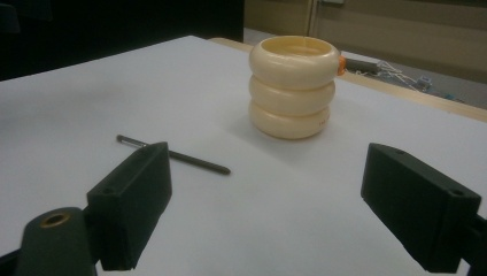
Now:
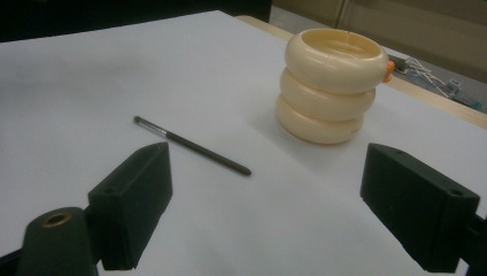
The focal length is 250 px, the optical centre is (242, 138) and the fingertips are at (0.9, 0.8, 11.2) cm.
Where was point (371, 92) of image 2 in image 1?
[331, 85]
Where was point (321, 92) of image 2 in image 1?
[284, 90]
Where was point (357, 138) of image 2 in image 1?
[326, 129]
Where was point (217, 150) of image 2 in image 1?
[197, 155]
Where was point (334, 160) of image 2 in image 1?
[307, 153]
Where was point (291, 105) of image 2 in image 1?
[261, 107]
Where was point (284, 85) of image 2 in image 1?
[253, 91]
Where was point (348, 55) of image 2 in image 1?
[305, 56]
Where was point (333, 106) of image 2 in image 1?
[298, 102]
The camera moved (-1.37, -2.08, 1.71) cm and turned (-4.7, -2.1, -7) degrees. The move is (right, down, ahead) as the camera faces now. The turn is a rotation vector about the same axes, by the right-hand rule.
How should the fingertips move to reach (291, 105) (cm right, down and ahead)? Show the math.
In image 1: (261, 107)
Lens distortion: small
Without the rotation = (261, 107) rotated by (4.7, 2.1, 7) degrees = (276, 89)
Parallax in y = 89 - 105 = -16 px
Pixels from centre = 89 - 138 = -49 px
Depth = (focal length * move down - pixels from centre * move ahead) / parallax = (250 * (-2.08) - (-49) * 1.71) / (-16) = (-520 - (-83.79)) / (-16) = -436.21 / (-16) = 27.3 cm
Right of the camera = (x - centre x) * depth / focal length = (291 - 242) * 27.3 / 250 = 5.4 cm
Down from the camera = (y - centre y) * depth / focal length = (105 - 138) * 27.3 / 250 = -3.6 cm
From the fingertips = (right, down, depth) - fingertips = (5.4, -3.6, 27.3) - (0.9, 0.8, 11.2) = (4.5, -4.4, 16.1) cm
Is that point where the fingertips would close? no
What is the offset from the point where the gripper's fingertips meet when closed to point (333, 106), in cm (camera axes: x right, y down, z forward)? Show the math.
In image 1: (298, 102)
Lens distortion: small
Without the rotation = (298, 102) rotated by (4.7, 2.1, 7) degrees = (314, 88)
Parallax in x = 314 - 333 = -19 px
Pixels from centre = 314 - 242 = 72 px
Depth = (focal length * move right - pixels from centre * move ahead) / parallax = (250 * (-1.37) - 72 * 1.71) / (-19) = (-342.5 - 123.12) / (-19) = -465.62 / (-19) = 24.5 cm
Right of the camera = (x - centre x) * depth / focal length = (333 - 242) * 24.5 / 250 = 8.9 cm
Down from the camera = (y - centre y) * depth / focal length = (106 - 138) * 24.5 / 250 = -3.1 cm
From the fingertips = (right, down, depth) - fingertips = (8.9, -3.1, 24.5) - (0.9, 0.8, 11.2) = (8.0, -3.9, 13.3) cm
Is that point where the fingertips would close? no
